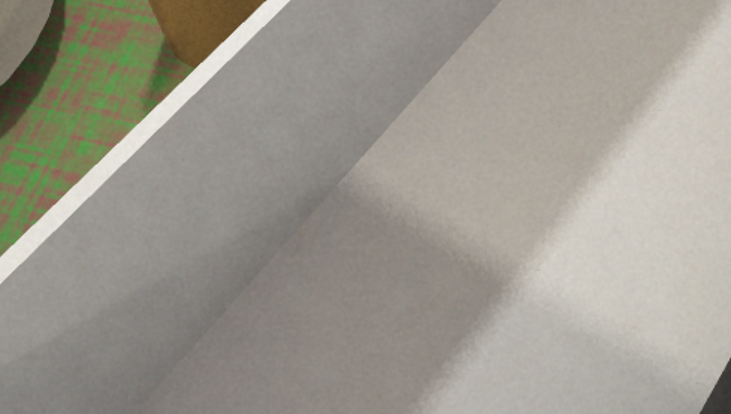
> Roughly how far is the spot at pixel (x=407, y=371) from the spot at pixel (x=525, y=337) in the actual scene, in cm? Round it. Just the number.
5
> distance from camera to the spot at pixel (x=525, y=337), in cm? Round it. Just the number.
40
> The spot at pixel (x=111, y=112) — depth, in cm? Round it. Just the number.
46
> Where along the depth axis is the spot at pixel (x=700, y=296), counting from the camera, in cm? Round it. Just the number.
40
